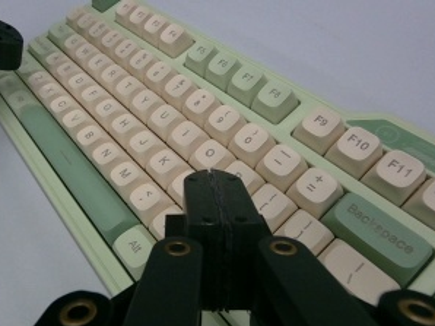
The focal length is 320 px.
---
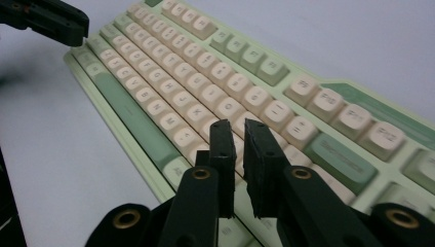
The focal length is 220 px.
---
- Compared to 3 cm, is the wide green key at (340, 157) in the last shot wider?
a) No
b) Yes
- a) No
